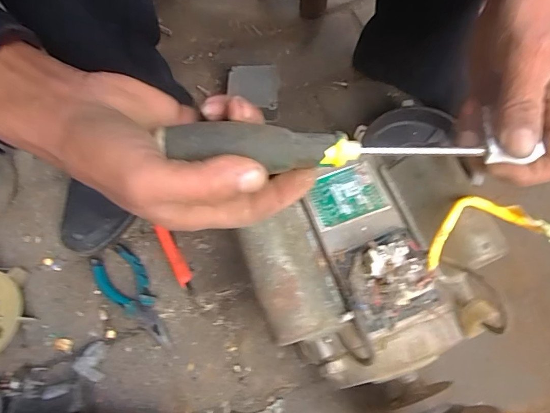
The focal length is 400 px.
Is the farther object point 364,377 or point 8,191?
point 8,191

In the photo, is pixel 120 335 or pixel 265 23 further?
pixel 265 23

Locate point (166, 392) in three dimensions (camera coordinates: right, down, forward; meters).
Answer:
(-0.127, 0.219, 0.455)

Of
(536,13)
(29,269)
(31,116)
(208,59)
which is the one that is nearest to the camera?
(31,116)

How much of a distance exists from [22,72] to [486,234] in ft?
1.090

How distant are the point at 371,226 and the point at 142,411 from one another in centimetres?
34.0

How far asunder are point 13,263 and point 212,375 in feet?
0.997

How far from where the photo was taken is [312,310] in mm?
301

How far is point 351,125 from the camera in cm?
58.8

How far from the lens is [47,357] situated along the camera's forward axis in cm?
48.7

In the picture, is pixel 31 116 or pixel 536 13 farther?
pixel 536 13

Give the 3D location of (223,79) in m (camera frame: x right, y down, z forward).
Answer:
(-0.080, -0.194, 0.630)

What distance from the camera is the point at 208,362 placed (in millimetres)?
467

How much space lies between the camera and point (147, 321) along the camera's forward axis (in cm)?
47.6

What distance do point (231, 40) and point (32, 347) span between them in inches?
20.64

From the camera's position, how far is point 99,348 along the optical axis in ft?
1.552

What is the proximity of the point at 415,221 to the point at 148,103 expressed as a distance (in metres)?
0.234

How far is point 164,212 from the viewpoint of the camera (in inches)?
9.03

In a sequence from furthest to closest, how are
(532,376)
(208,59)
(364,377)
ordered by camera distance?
1. (208,59)
2. (532,376)
3. (364,377)

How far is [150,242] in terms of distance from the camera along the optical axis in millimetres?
531

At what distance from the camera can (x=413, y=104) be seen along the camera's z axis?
55.5cm

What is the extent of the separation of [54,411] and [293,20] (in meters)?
0.650

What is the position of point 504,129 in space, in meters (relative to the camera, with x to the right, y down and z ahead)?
(0.145, -0.048, 0.252)
